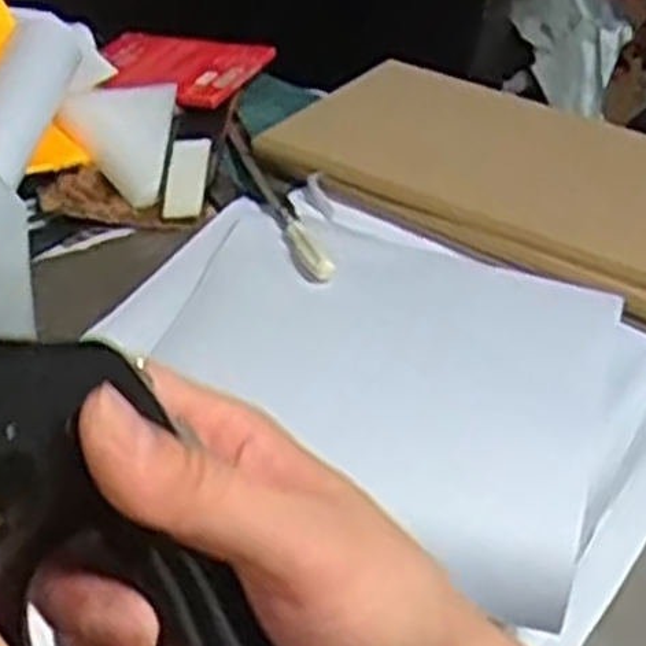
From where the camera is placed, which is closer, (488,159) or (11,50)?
(11,50)

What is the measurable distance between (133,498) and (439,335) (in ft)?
2.044

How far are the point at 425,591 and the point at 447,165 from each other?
98.7cm

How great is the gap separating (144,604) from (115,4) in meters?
1.404

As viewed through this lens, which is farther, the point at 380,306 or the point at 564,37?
the point at 564,37

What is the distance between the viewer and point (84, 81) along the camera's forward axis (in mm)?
1029

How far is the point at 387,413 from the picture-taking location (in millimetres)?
858

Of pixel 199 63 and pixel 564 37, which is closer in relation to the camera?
pixel 199 63

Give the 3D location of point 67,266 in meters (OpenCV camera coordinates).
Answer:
(-0.206, -0.045, 0.881)

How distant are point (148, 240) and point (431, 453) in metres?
0.286

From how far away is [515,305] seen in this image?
33.05 inches

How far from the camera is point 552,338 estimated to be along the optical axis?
85.0cm

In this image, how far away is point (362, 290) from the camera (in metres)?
0.825

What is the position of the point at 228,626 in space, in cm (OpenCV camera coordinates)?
(-2.3, 7.2, 26.6)

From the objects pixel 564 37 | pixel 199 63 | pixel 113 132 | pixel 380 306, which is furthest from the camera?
pixel 564 37

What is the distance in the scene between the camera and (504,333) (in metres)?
0.847

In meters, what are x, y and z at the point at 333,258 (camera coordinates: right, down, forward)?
(0.008, -0.047, 0.809)

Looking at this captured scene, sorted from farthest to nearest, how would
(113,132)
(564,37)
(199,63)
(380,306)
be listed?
(564,37) → (199,63) → (113,132) → (380,306)

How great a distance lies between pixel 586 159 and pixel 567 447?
36.1cm

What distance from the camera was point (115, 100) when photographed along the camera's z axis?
101.7cm

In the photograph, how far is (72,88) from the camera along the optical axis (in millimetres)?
1019

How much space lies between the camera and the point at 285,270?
80.8cm

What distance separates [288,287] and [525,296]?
0.182m
